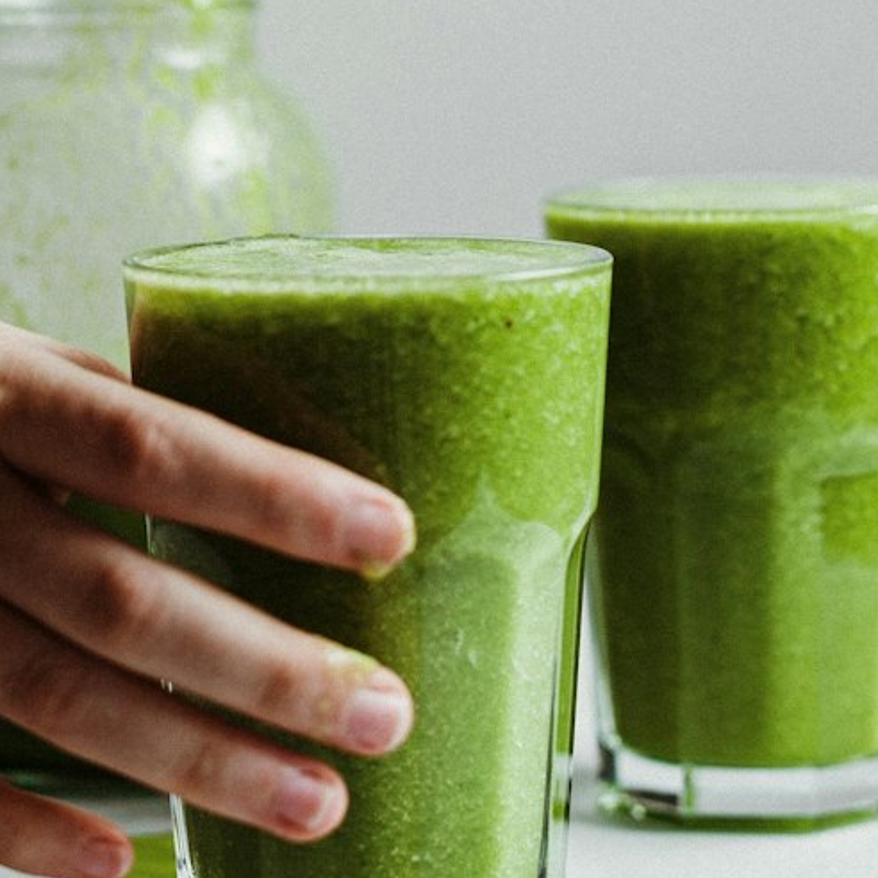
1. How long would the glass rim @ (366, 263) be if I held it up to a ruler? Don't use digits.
Ten centimetres.
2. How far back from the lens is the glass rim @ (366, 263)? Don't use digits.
Seventy-eight centimetres.
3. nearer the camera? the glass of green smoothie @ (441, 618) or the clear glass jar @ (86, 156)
The glass of green smoothie.
